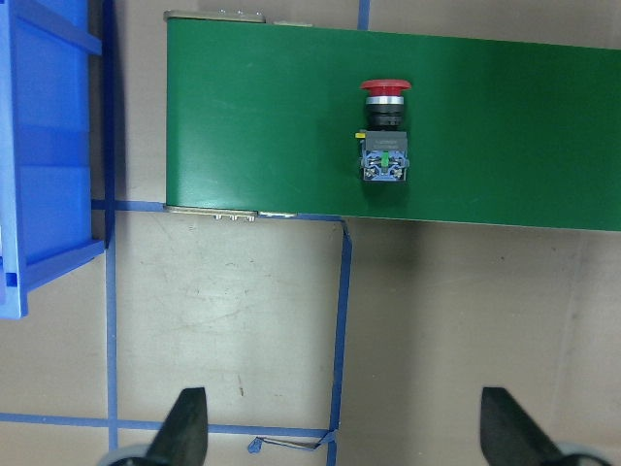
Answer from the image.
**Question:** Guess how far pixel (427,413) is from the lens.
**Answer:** 49 centimetres

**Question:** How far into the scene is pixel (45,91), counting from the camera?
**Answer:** 35 centimetres

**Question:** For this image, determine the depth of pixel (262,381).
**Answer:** 48 centimetres

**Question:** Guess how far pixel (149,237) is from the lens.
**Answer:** 45 centimetres

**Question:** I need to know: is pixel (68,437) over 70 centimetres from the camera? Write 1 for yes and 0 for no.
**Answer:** 0

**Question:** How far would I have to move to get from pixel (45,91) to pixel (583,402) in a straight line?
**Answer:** 60 centimetres

